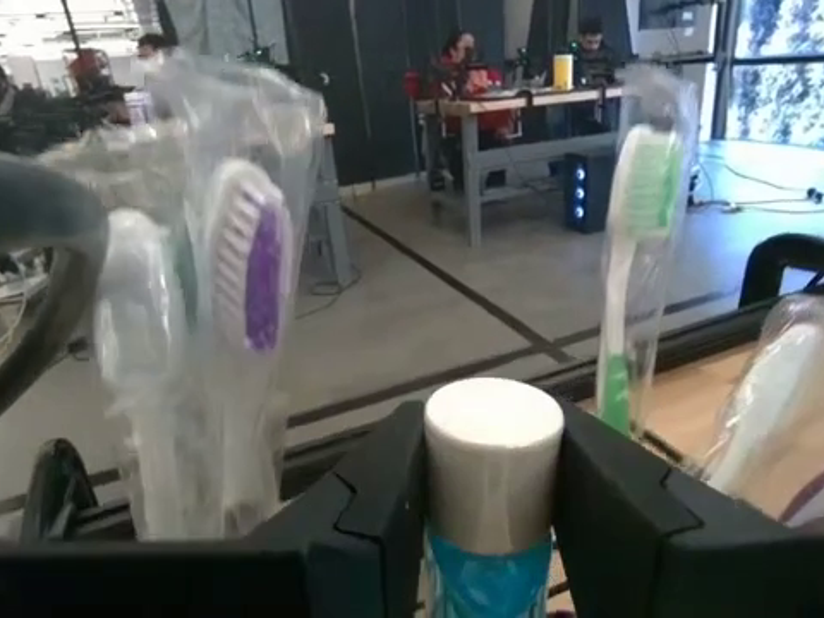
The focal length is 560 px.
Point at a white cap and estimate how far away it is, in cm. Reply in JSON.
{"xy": [491, 414], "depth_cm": 8.8}
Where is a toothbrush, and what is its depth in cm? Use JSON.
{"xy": [651, 155], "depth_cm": 14.9}
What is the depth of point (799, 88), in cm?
427.4
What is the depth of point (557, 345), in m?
2.273
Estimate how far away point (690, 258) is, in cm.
305.2
